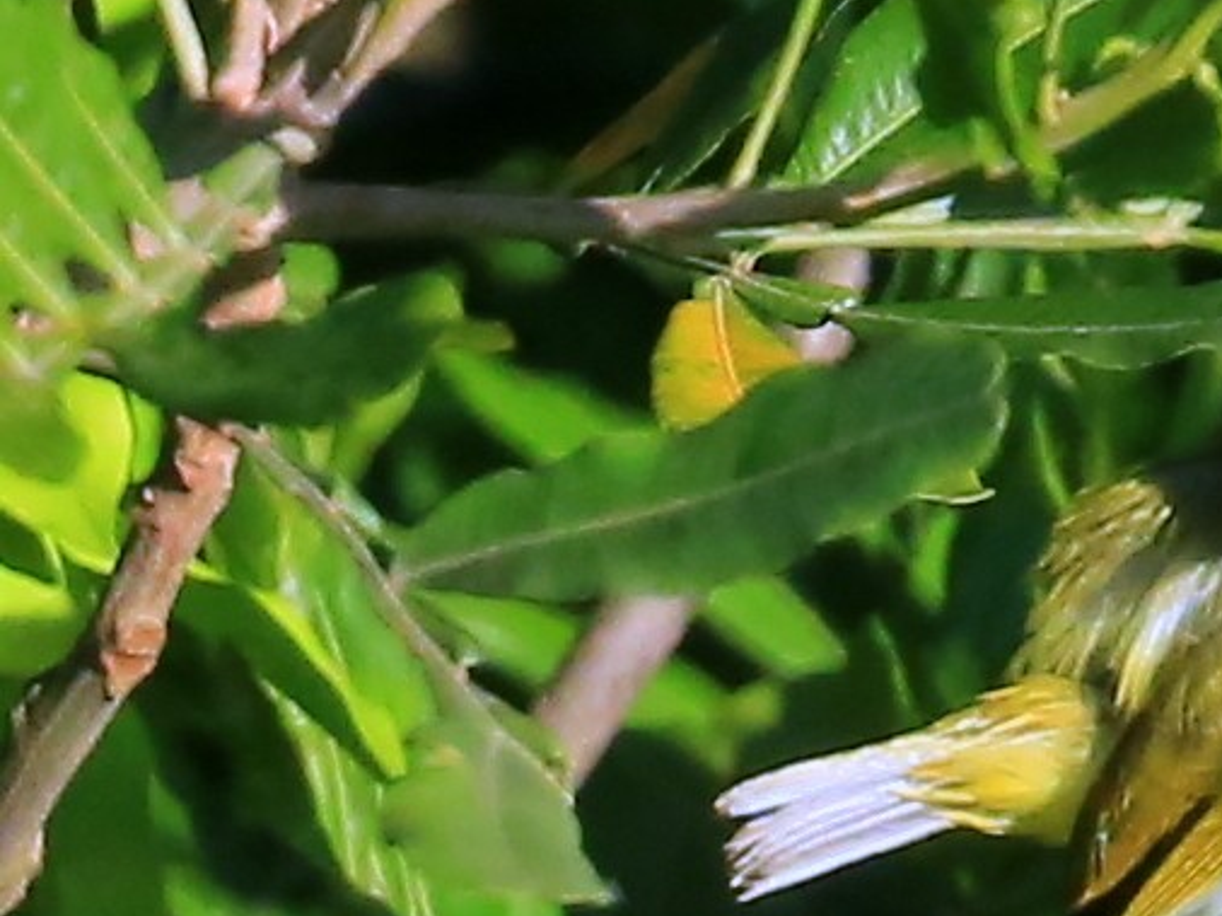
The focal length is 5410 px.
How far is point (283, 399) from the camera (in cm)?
51.3
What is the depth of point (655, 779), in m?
0.811
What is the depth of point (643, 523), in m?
0.546
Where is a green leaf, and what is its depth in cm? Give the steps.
Position in the image: (720, 482)
Endpoints: (399, 581), (1001, 399)
Apparent size = √((1001 − 399)² + (581 − 399)²) = 629 px
Actual size ≈ 6.3 cm
Distance from the camera = focal length × actual size / apparent size = 5410 × 6.3 / 629 = 54.2 cm
